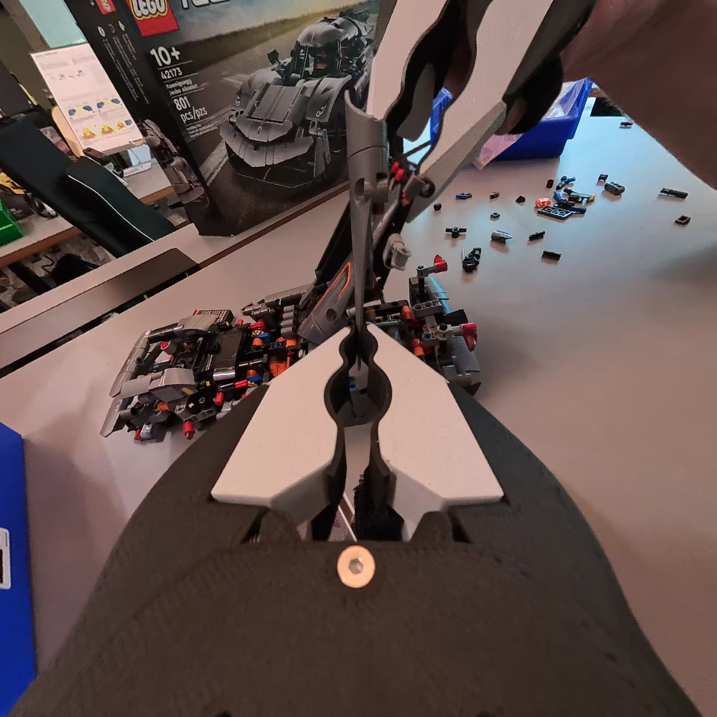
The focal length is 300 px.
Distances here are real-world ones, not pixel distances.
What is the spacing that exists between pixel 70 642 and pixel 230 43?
1.724ft

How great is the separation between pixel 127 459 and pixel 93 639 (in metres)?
0.230

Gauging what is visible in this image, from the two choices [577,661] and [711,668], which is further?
[711,668]

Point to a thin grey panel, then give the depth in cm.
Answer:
(362, 163), 10.3 cm

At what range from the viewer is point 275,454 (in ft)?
0.239

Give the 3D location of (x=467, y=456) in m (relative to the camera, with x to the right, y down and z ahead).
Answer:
(0.026, 0.024, 0.072)

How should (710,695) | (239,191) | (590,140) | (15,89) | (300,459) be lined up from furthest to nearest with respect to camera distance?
(15,89) → (590,140) → (239,191) → (710,695) → (300,459)

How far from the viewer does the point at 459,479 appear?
67 millimetres

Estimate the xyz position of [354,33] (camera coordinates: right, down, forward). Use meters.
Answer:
(-0.005, -0.465, 0.431)

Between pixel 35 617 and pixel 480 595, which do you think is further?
pixel 35 617

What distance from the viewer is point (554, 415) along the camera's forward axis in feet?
0.643

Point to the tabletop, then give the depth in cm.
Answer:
(582, 349), 22.6 cm

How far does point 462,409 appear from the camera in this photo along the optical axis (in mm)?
86

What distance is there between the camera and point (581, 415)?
0.193 metres

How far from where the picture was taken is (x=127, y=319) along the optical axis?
14.11 inches

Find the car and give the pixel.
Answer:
(186, 372)

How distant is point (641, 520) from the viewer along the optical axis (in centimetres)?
15.2

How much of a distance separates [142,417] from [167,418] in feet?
0.099

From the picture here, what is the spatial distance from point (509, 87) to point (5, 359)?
1.743ft

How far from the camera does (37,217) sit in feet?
4.515
